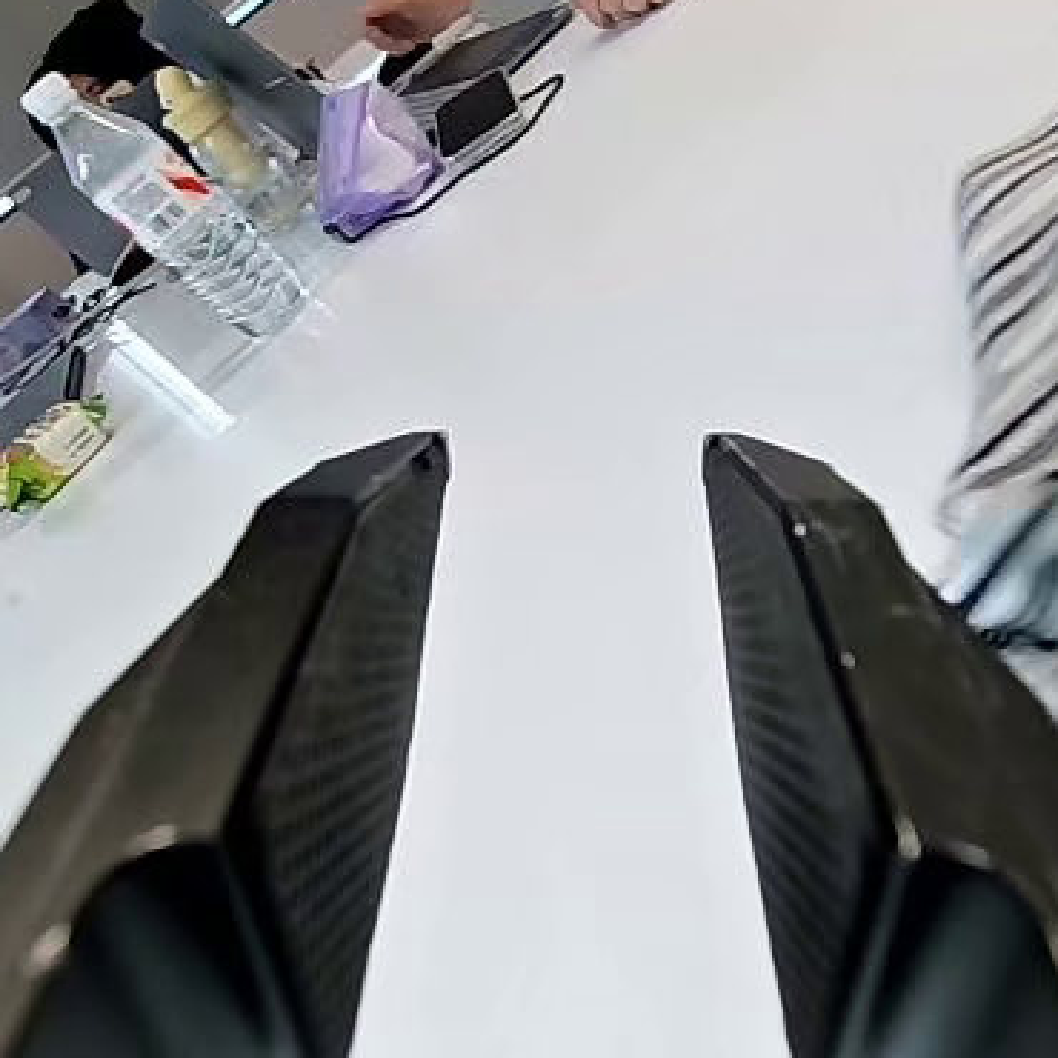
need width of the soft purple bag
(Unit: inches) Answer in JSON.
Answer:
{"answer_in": 3.8}
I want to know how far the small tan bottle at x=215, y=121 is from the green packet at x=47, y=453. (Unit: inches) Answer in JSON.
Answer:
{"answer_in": 13.8}
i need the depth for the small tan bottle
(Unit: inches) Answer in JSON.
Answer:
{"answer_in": 32.9}
